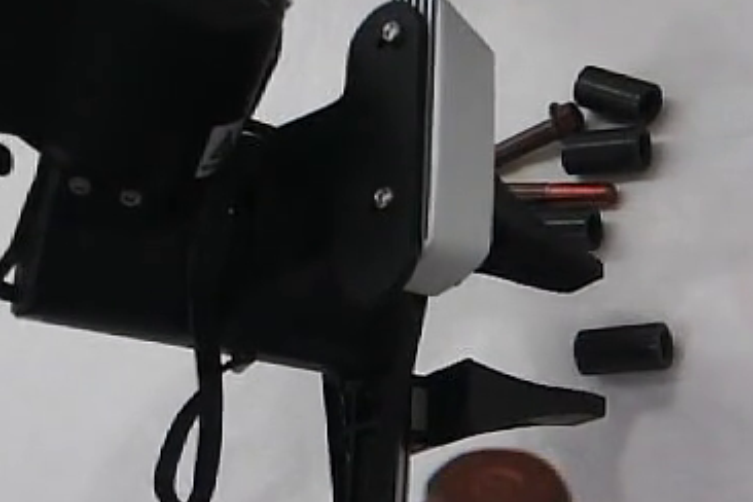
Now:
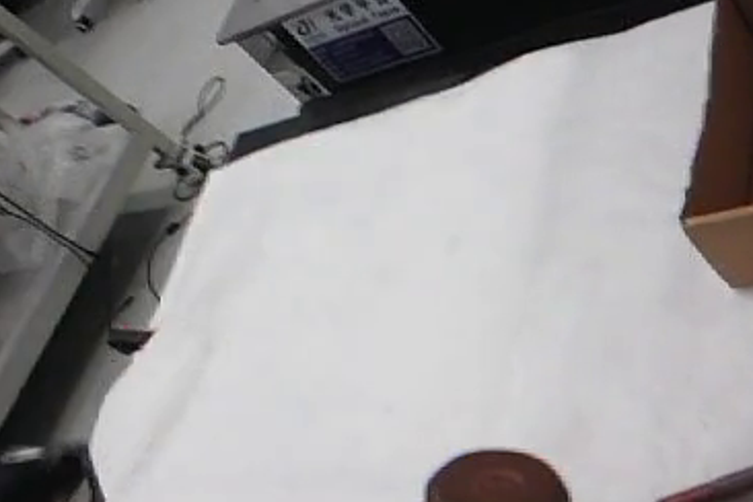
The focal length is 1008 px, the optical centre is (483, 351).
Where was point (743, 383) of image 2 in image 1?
[517, 65]
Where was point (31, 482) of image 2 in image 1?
moved
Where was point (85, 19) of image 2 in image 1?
out of view
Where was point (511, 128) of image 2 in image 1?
out of view
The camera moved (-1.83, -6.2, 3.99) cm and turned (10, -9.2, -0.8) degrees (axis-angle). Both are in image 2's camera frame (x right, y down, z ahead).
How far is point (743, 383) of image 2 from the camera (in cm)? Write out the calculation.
Match in image 1: (517, 65)
Lens distortion: small
Corrected for the turn = (517, 65) rotated by (-10, 9.2, 0.8) degrees = (681, 246)
Parallax in y = 246 - 383 = -137 px
Pixels from centre = 246 - 351 = -105 px
Depth = (focal length * move down - pixels from centre * move ahead) / parallax = (1008 * (-6.2) - (-105) * 3.99) / (-137) = (-6249.6 - (-418.95)) / (-137) = -5830.65 / (-137) = 42.6 cm
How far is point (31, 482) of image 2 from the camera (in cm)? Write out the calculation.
Match in image 1: it moved, so can't triangulate
Estimated depth ≈ 17.1 cm
